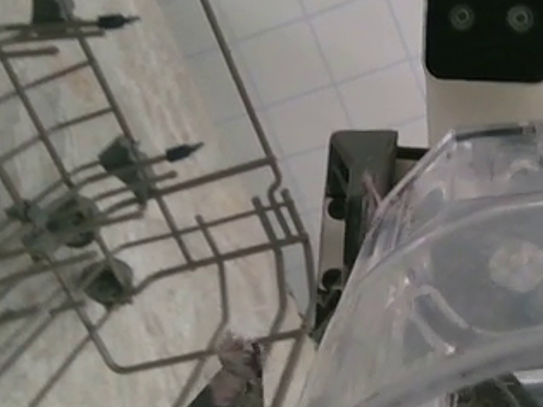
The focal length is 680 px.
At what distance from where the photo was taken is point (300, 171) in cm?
77.7

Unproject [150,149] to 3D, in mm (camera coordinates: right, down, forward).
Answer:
(-100, -47, 583)

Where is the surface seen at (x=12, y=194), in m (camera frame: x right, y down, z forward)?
(-0.152, -0.007, 0.422)

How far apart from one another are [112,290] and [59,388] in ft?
0.21

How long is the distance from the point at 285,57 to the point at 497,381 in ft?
2.21

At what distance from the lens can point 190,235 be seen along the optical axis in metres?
0.60

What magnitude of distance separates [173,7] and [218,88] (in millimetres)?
97

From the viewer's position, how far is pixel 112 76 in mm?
560

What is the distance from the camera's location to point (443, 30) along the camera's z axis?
0.680ft

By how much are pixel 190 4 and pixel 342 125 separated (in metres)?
0.21

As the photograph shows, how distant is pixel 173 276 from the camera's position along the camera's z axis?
0.56m

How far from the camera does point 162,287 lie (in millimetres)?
548

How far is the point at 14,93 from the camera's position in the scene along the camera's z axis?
0.45 meters

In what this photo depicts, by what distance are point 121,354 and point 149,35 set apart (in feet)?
0.97

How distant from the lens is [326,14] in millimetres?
698

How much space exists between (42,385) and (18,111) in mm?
172

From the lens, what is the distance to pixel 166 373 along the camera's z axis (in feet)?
1.72

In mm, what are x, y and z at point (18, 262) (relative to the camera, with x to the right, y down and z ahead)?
(-148, 34, 422)
